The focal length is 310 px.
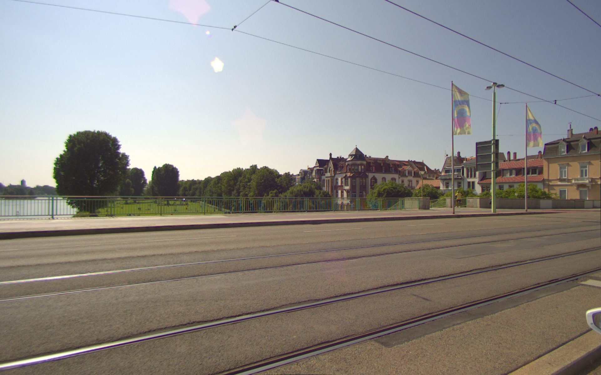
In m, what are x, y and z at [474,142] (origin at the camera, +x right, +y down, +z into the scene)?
(15.72, -4.20, 28.30)

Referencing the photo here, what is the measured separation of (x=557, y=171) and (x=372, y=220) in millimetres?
53153

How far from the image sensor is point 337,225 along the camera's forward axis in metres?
14.4

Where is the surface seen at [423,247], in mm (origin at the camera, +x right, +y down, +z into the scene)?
(3128, 1425, 7963)

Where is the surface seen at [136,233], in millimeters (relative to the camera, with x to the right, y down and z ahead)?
(-5900, 1512, 10968)

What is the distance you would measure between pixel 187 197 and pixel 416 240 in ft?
45.8

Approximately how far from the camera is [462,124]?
925 inches

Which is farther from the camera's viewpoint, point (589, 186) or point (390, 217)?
point (589, 186)

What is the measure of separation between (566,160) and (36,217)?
67424 mm

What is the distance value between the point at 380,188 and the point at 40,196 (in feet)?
219

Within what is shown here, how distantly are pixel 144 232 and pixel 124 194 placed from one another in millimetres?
6929

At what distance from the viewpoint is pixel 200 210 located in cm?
1883

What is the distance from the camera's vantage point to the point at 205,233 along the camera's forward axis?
35.9 ft

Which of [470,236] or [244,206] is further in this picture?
[244,206]

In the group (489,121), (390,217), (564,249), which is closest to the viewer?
(564,249)

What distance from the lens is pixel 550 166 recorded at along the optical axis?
5349 cm

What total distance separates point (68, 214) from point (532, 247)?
19257mm

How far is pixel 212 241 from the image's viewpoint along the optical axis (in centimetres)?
915

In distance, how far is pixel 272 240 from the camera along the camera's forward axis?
9.44 meters

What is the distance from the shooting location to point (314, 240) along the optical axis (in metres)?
8.70

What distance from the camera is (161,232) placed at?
11044 millimetres

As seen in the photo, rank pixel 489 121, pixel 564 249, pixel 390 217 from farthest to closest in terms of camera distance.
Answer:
pixel 489 121
pixel 390 217
pixel 564 249

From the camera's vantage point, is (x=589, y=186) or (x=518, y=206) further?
(x=589, y=186)
